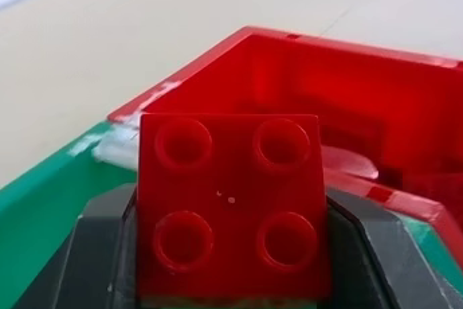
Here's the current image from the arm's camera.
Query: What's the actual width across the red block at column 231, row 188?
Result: approximately 3.1 cm
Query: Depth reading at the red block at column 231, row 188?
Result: approximately 9.0 cm
